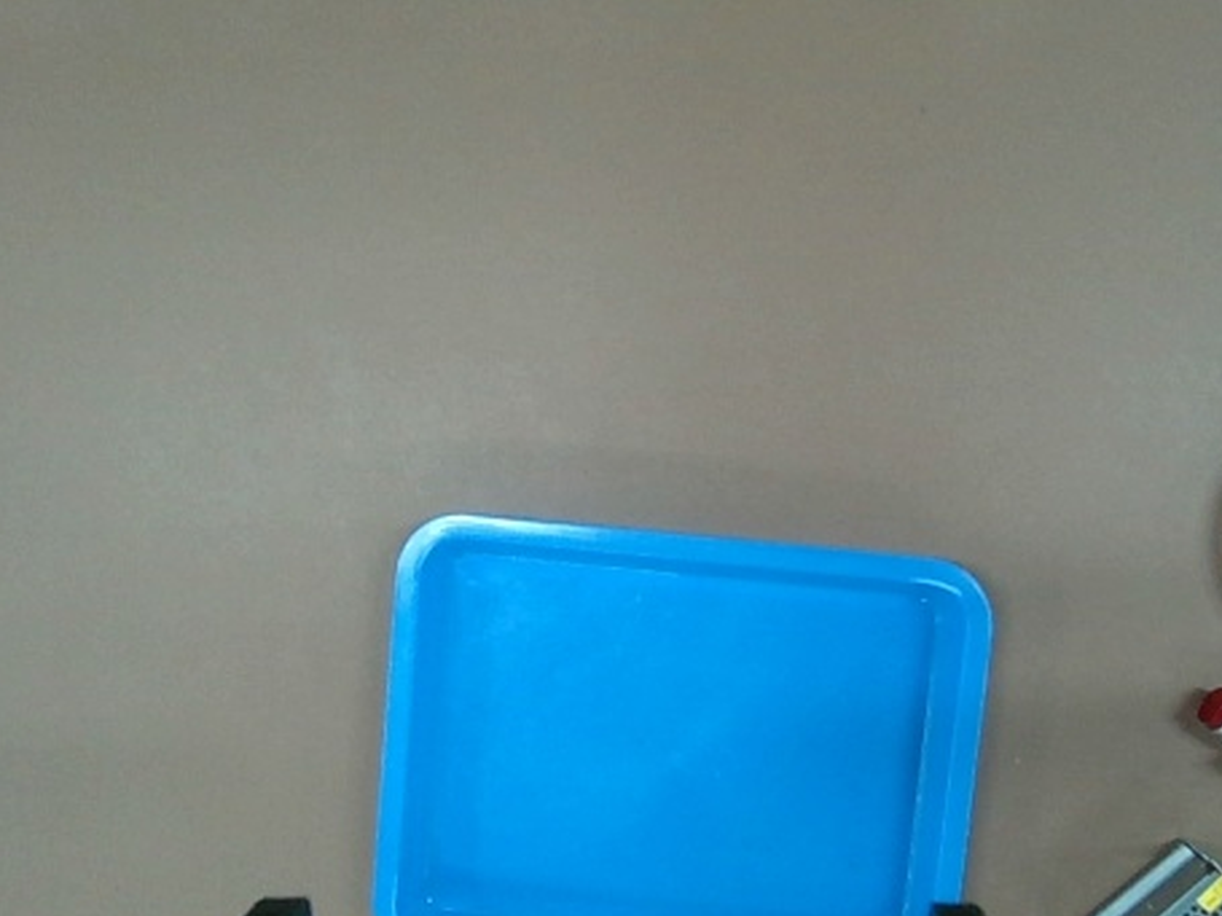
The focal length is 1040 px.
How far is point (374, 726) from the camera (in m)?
0.615
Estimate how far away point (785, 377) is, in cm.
59.7
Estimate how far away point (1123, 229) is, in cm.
58.8
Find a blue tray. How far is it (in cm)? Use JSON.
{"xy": [680, 758], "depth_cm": 61.1}
